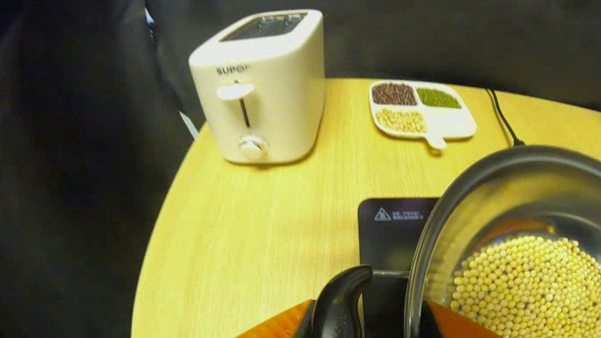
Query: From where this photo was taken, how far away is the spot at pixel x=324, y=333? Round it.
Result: 0.10 m
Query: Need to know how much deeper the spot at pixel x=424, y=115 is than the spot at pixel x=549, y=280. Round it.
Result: 0.23 m
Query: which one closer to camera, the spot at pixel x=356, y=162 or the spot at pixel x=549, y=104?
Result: the spot at pixel x=356, y=162
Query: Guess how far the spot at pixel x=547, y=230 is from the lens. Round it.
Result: 0.16 m
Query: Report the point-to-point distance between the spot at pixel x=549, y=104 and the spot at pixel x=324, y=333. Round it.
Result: 0.63 m
